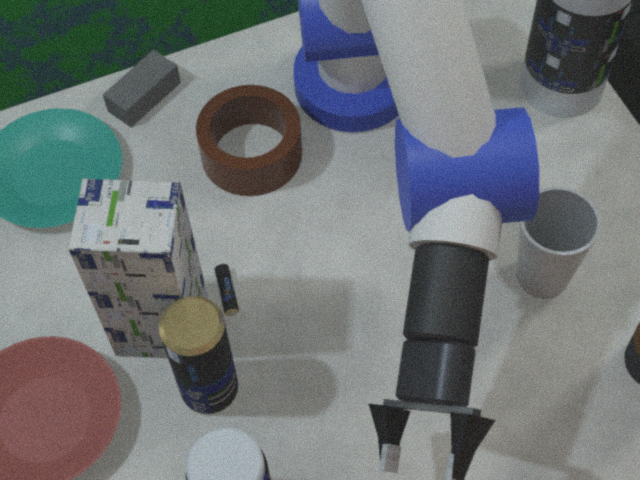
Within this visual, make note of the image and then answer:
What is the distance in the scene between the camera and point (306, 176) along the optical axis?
3.626ft

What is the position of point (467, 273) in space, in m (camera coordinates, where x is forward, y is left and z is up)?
(0.861, -0.117, -0.026)

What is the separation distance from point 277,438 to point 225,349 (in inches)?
4.58

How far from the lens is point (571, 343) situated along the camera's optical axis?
1003 mm

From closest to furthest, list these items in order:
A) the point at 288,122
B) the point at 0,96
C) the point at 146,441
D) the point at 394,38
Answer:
the point at 394,38, the point at 146,441, the point at 288,122, the point at 0,96

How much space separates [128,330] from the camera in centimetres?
95.8

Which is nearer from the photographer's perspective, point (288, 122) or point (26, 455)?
point (26, 455)

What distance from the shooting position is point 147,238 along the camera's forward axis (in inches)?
33.10

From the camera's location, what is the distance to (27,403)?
98.2 cm

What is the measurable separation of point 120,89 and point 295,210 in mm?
227

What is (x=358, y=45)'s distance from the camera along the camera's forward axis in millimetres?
1033

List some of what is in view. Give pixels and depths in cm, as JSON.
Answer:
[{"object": "can", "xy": [199, 354], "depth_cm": 86.5}]

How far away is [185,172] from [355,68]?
7.97 inches

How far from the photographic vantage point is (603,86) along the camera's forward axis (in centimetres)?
111.8

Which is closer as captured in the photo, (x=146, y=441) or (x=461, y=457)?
(x=461, y=457)

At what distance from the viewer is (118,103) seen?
3.678 feet

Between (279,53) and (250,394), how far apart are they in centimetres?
40.0

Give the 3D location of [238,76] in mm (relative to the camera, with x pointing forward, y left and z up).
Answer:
(1174, 88, 176)
